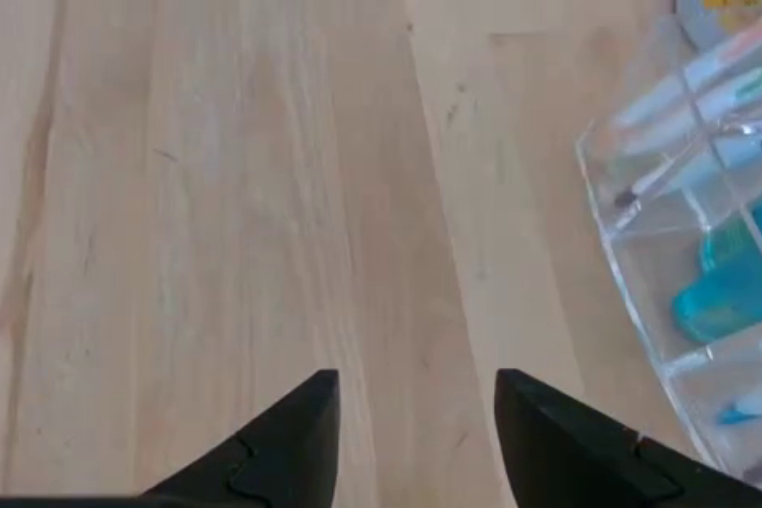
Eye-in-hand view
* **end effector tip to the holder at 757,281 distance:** 6.4 inches
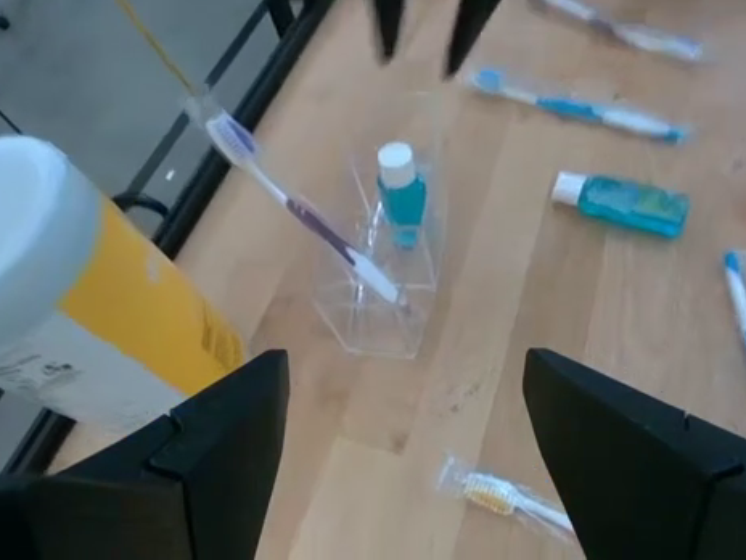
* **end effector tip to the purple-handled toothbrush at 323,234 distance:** 9.1 inches
